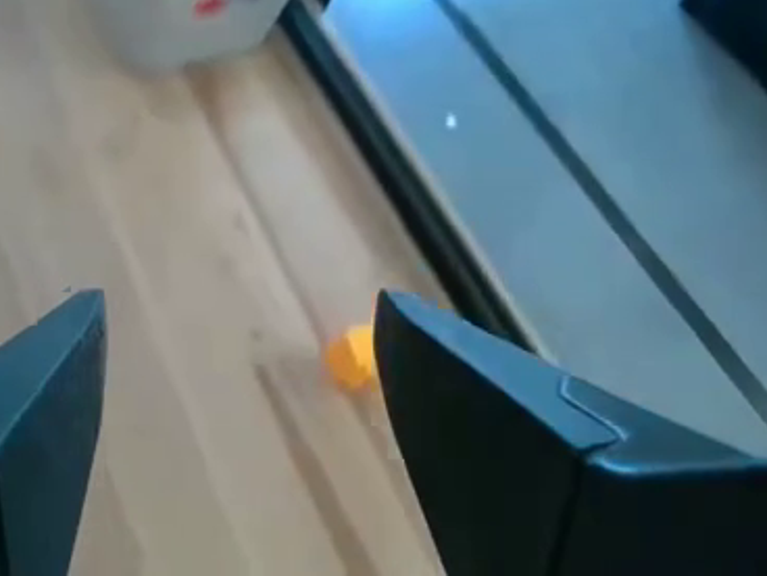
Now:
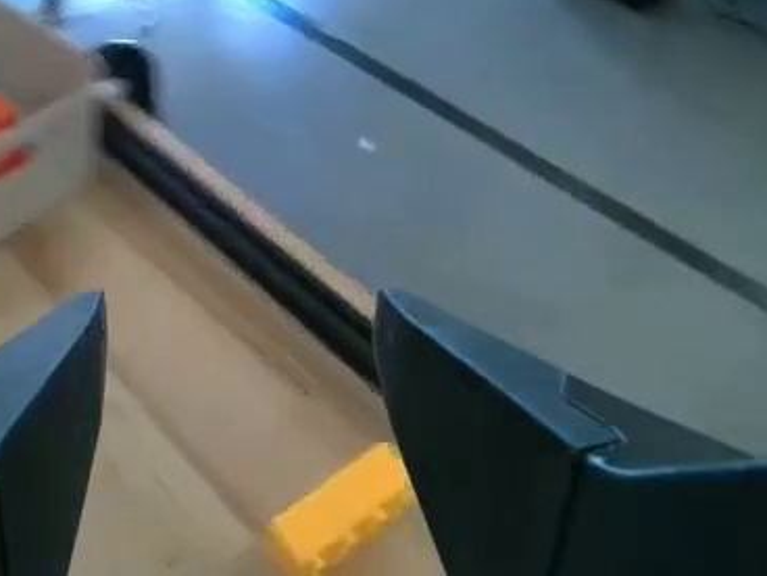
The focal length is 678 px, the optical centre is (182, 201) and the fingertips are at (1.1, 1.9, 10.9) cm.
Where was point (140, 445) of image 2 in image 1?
[253, 252]
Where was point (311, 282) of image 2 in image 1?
[418, 183]
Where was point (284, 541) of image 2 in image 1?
[350, 347]
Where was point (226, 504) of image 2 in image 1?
[304, 311]
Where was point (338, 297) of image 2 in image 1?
[436, 200]
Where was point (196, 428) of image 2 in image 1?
[296, 256]
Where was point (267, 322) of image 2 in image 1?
[368, 198]
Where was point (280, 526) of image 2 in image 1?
[348, 336]
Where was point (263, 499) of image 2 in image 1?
[332, 319]
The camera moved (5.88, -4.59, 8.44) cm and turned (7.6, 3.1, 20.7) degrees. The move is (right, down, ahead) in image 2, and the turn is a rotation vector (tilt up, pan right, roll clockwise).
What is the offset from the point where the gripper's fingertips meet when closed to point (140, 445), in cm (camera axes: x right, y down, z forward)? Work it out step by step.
In image 1: (253, 252)
Lens distortion: small
With the camera's turn undone = (253, 252) rotated by (-7.6, -3.1, -20.7) degrees = (247, 319)
Shift in y = 319 − 445 = -126 px
Pixels from centre = 319 − 201 = 118 px
Depth = (focal length × move down − pixels from centre × move ahead) / shift = (678 × (-4.59) − 118 × 8.44) / (-126) = (-3112.02 − 995.92) / (-126) = -4107.94 / (-126) = 32.6 cm
Right of the camera = (x − centre x) × depth / focal length = (140 − 182) × 32.6 / 678 = -2.0 cm
Down from the camera = (y − centre y) × depth / focal length = (445 − 201) × 32.6 / 678 = 11.7 cm
Offset = (right, down, depth) − fingertips = (-2.0, 11.7, 32.6) − (1.1, 1.9, 10.9) = (-3.1, 9.8, 21.7) cm
If I closed now, would that point be between the fingertips? no
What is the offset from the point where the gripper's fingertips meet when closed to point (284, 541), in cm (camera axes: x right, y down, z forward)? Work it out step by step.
In image 1: (350, 347)
Lens distortion: small
With the camera's turn undone = (350, 347) rotated by (-7.6, -3.1, -20.7) degrees = (374, 375)
Shift in y = 375 − 541 = -166 px
Pixels from centre = 375 − 201 = 174 px
Depth = (focal length × move down − pixels from centre × move ahead) / shift = (678 × (-4.59) − 174 × 8.44) / (-166) = (-3112.02 − 1468.56) / (-166) = -4580.58 / (-166) = 27.6 cm
Right of the camera = (x − centre x) × depth / focal length = (284 − 182) × 27.6 / 678 = 4.2 cm
Down from the camera = (y − centre y) × depth / focal length = (541 − 201) × 27.6 / 678 = 13.8 cm
Offset = (right, down, depth) − fingertips = (4.2, 13.8, 27.6) − (1.1, 1.9, 10.9) = (3.1, 11.9, 16.7) cm
If I closed now, would that point be between the fingertips? no
